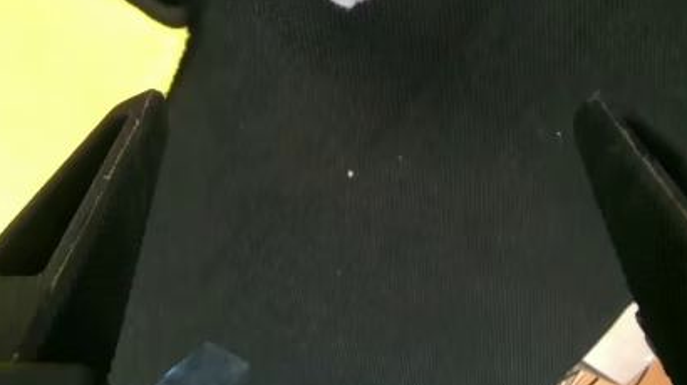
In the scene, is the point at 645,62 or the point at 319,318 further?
the point at 319,318

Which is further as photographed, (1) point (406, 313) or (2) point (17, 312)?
(1) point (406, 313)

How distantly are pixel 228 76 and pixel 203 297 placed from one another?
0.094m

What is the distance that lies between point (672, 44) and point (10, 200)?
0.254 m

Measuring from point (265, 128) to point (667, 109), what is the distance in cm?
14.6

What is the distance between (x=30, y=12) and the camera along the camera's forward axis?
0.598 feet

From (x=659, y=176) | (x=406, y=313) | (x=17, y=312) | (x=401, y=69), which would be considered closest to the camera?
(x=17, y=312)

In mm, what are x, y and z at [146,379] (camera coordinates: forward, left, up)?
(245, 89, -84)

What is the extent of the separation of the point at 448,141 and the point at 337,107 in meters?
0.043

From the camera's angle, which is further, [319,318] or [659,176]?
[319,318]

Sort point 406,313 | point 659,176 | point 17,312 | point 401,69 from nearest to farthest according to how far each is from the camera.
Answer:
point 17,312
point 659,176
point 401,69
point 406,313

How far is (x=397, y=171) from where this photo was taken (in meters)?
0.204

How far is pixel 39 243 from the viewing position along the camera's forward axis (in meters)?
0.083

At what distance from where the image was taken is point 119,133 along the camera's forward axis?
10.3 cm

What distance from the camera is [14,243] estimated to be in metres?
0.081

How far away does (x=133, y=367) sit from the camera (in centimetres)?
24.3

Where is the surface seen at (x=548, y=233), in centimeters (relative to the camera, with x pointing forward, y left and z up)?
(21.4, -7.9, -1.6)

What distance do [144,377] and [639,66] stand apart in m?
0.238

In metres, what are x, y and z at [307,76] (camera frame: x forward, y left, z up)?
(0.190, 0.013, 0.042)

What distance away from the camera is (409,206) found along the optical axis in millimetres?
210

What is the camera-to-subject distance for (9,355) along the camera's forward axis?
65 millimetres

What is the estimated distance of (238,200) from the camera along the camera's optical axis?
0.687 feet

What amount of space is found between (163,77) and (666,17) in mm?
176
